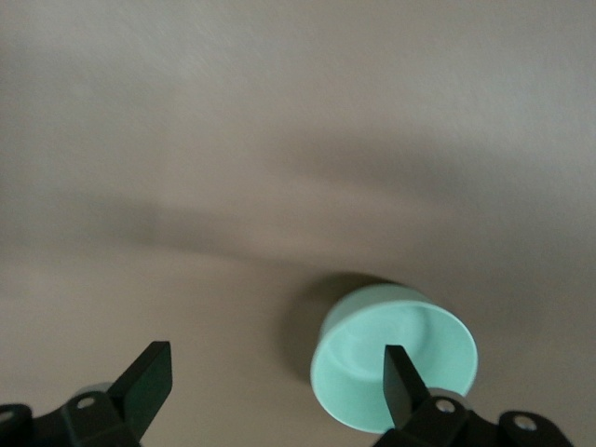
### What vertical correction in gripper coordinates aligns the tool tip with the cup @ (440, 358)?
Down by 5.4 centimetres

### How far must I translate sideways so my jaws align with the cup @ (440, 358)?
Right by 12.2 centimetres

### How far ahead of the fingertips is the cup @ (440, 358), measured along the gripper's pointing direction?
12.1 centimetres

